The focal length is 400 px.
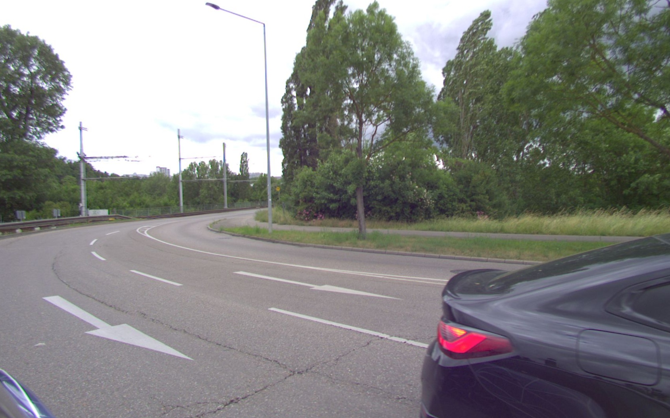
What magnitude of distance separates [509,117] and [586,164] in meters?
11.4

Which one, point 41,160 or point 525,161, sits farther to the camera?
point 41,160

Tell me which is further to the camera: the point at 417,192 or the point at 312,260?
the point at 417,192

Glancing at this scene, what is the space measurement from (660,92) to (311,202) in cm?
2171

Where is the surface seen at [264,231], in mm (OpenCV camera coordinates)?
(-4069, 1293, 22994)

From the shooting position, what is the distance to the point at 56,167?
2153 inches

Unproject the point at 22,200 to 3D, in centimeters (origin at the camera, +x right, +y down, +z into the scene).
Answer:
(-3943, -107, 5066)

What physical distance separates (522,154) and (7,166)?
5754cm

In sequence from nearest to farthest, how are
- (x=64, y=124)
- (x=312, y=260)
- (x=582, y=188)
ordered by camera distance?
1. (x=312, y=260)
2. (x=582, y=188)
3. (x=64, y=124)

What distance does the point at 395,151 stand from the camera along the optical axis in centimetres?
2630

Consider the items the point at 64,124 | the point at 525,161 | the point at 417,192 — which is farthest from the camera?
the point at 64,124

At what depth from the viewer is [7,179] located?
48.0 meters

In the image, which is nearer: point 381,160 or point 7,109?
point 381,160

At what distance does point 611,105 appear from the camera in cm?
1384

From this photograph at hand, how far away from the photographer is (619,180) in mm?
34750

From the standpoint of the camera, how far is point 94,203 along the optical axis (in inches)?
2155

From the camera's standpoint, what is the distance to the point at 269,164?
21412mm

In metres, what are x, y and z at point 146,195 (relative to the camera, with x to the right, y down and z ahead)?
(-33.18, -2.30, 70.25)

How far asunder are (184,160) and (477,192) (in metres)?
49.5

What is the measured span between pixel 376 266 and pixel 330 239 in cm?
644

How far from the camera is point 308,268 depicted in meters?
10.8

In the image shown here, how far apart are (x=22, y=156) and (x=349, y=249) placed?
53.4 m

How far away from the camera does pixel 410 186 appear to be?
24290mm
